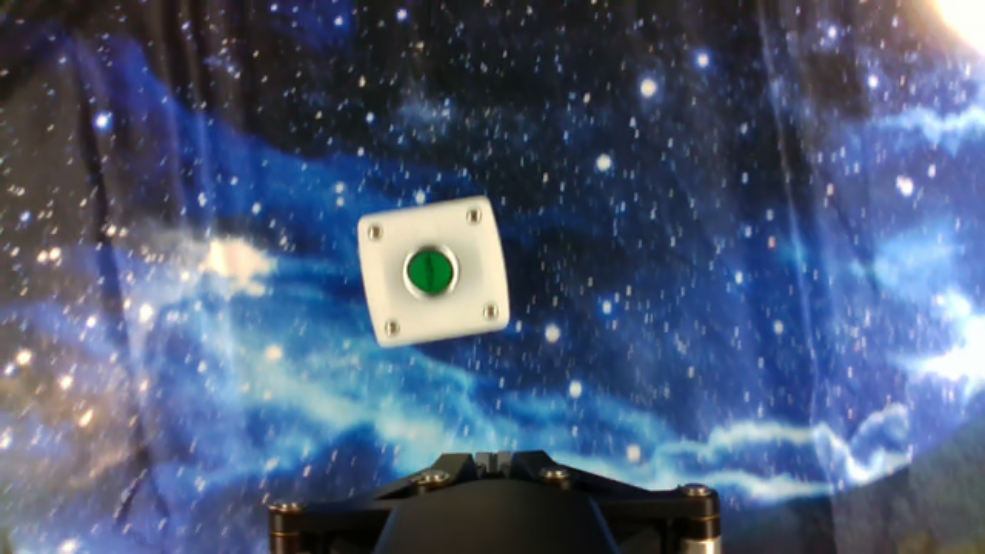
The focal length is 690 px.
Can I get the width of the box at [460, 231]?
7.7 cm.
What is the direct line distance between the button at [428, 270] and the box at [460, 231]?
2.8 cm.
